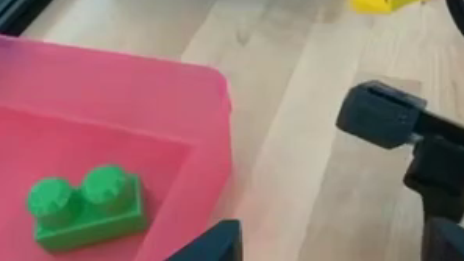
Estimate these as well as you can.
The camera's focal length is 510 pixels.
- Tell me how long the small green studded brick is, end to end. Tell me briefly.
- Roughly 60 mm.
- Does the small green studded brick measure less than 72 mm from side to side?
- yep
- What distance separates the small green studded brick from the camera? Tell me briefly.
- 299 mm from the camera.
